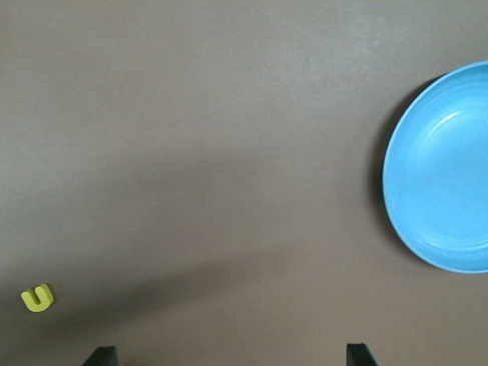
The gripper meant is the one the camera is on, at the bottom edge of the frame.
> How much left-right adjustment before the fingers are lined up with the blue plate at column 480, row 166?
22.8 centimetres right
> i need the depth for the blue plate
37.4 centimetres
